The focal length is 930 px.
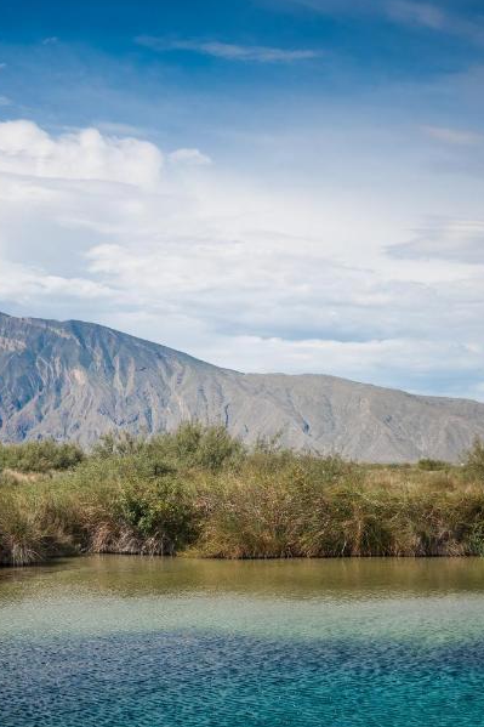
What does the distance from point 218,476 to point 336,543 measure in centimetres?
345

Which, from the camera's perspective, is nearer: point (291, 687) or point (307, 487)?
point (291, 687)

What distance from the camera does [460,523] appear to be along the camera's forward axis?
61.0 feet

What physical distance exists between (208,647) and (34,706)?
2605 mm

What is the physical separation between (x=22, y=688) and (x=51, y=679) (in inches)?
15.2

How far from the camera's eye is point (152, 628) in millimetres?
10230

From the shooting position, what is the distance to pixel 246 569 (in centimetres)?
1585

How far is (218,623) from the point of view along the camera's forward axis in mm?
10543

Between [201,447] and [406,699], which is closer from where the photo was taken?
[406,699]

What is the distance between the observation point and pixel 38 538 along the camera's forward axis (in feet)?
55.5

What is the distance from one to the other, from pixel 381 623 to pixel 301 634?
3.76ft

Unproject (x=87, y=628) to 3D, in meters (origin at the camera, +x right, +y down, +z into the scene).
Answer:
(-1.73, 2.98, 10.26)

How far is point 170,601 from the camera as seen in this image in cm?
1213

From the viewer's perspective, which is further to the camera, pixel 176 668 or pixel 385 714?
pixel 176 668

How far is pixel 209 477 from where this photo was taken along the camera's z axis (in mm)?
20157

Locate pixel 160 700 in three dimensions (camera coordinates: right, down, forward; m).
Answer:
(-0.63, 2.61, 7.04)

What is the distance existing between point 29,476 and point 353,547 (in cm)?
1335

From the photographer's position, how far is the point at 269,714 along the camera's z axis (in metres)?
6.69

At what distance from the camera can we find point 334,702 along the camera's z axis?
7.07 meters

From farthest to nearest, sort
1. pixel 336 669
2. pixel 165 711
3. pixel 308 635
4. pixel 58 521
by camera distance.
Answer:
1. pixel 58 521
2. pixel 308 635
3. pixel 336 669
4. pixel 165 711

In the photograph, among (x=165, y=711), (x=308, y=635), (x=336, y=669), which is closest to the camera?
(x=165, y=711)

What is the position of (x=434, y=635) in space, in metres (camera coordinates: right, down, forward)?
(2.07, 2.93, 9.93)

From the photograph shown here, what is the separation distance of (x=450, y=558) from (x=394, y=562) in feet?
4.69
